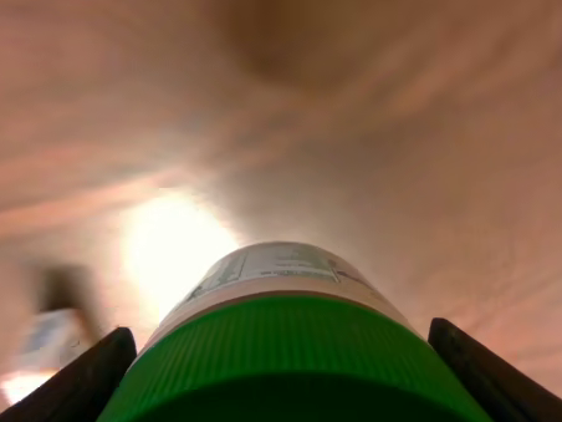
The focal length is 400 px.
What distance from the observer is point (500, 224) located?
10.41 inches

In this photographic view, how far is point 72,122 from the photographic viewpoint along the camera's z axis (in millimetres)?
206

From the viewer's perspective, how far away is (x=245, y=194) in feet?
0.77

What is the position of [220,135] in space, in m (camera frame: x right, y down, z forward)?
(-0.033, -0.041, 0.218)

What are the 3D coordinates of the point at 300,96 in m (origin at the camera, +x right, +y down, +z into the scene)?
(0.010, -0.060, 0.214)

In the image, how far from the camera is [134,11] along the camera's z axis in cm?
18.8

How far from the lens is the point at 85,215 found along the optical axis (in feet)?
0.75

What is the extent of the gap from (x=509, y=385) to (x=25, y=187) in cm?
23.7

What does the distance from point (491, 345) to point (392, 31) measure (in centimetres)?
24.6

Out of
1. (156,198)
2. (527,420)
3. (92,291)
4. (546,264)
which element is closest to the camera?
(527,420)

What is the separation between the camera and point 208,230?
24.2cm

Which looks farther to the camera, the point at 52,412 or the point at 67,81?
the point at 67,81

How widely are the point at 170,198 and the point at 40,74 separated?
8.9cm

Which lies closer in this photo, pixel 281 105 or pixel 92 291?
pixel 281 105

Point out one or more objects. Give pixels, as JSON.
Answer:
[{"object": "green-capped bottle", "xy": [279, 355]}]

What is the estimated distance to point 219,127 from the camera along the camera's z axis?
0.22 m

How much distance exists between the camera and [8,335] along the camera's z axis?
0.26 m

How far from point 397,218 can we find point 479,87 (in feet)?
0.28
